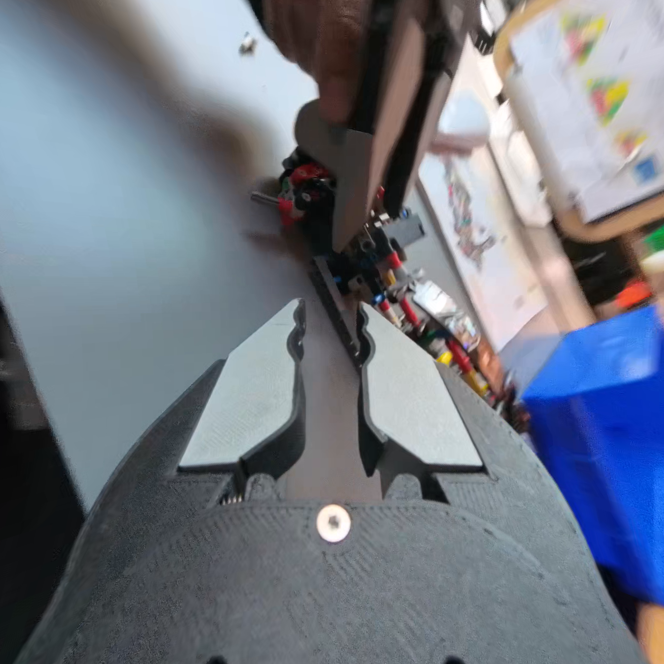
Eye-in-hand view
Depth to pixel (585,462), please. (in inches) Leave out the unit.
10.2
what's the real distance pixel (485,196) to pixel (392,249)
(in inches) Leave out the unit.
12.8
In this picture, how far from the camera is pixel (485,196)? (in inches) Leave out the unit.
15.3
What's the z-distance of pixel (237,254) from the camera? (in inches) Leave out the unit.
6.2
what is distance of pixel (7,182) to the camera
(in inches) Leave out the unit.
4.3
